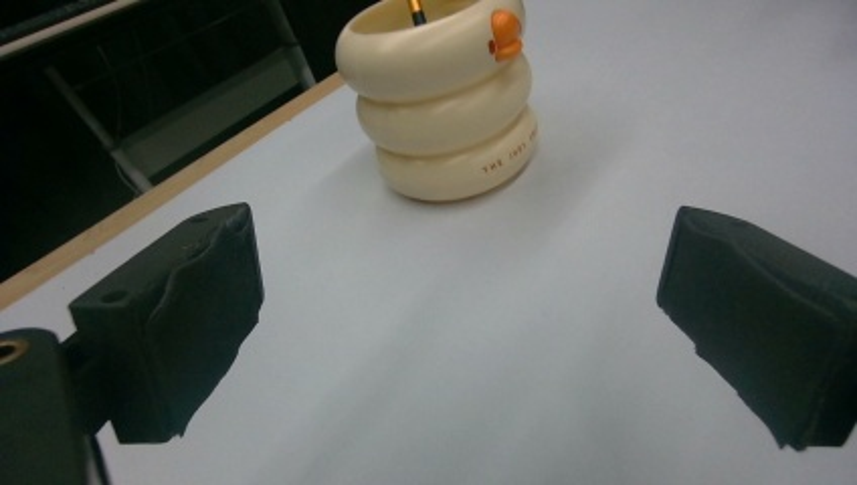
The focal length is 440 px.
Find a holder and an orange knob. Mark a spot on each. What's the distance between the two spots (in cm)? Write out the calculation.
Holder: at (441, 95), depth ≈ 21.7 cm
Orange knob: at (504, 33), depth ≈ 20.2 cm
Difference in the image plane ≈ 3.7 cm
Depth difference = 21.7 − 20.2 = 1.5 cm
Total distance = √(difference in the image plane² + depth difference²) = √(3.7² + 1.5²) = 4.0 cm
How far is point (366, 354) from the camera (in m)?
0.197
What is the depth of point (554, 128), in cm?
29.7
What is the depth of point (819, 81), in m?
0.261
